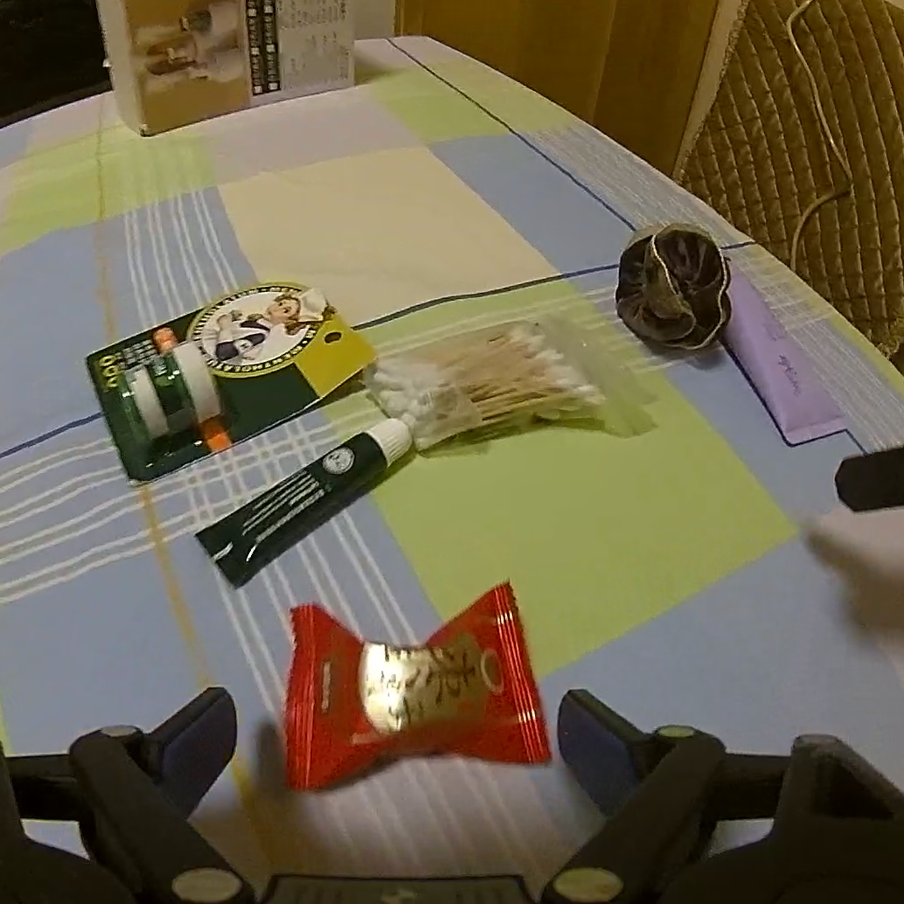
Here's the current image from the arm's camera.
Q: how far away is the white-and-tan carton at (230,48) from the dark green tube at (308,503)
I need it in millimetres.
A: 403
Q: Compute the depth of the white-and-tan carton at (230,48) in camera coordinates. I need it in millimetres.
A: 375
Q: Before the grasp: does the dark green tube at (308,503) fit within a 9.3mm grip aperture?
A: No.
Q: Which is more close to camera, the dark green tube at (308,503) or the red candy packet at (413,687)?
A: red candy packet
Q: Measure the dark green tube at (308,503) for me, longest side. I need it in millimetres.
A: 83
